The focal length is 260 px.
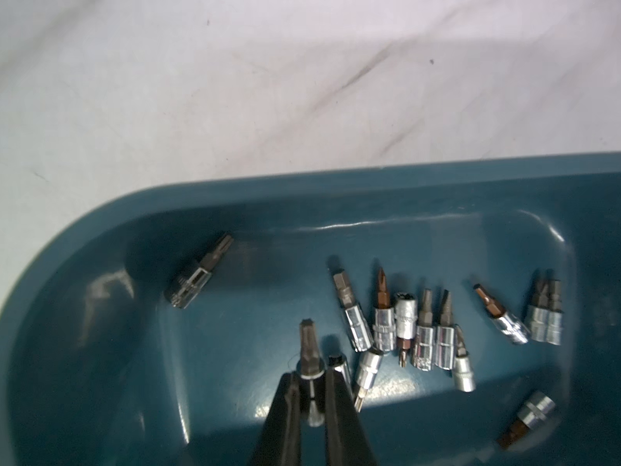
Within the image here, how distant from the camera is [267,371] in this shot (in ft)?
0.43

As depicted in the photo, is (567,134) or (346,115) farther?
(567,134)

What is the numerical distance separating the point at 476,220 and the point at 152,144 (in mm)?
162

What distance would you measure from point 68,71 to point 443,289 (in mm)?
198

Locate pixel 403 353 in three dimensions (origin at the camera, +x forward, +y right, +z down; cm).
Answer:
(14.1, 4.9, 6.0)

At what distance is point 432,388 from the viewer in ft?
0.49

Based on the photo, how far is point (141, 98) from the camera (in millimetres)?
109

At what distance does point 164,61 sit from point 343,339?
0.15 m

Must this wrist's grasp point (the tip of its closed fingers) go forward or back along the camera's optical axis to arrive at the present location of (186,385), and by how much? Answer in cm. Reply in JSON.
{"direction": "forward", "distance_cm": 3.0}

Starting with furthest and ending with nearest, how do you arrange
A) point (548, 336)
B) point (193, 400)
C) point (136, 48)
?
point (548, 336)
point (193, 400)
point (136, 48)

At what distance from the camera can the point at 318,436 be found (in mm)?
140

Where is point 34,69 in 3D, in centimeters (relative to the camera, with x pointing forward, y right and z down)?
(10.2, -11.3, -6.2)

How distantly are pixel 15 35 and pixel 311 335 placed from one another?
0.524 ft

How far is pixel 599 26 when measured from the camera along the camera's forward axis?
14.1cm

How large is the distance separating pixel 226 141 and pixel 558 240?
0.18 meters

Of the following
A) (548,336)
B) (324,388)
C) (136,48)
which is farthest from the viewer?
(548,336)

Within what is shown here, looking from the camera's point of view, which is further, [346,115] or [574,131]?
[574,131]

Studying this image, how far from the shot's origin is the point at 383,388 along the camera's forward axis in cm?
14.3

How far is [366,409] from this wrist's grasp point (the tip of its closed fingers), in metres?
0.07

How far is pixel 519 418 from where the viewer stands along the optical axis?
0.16 metres

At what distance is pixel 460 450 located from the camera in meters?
0.16

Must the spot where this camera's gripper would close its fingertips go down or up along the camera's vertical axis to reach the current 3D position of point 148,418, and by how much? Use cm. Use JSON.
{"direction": "down", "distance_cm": 2.8}

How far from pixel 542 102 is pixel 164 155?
0.625 feet

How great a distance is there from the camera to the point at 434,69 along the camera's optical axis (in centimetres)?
12.9

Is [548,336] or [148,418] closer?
[148,418]

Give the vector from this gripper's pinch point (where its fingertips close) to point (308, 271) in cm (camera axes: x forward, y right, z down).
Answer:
(3.4, 0.3, -3.2)

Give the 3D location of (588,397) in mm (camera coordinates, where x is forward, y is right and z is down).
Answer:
(159, 163, 90)
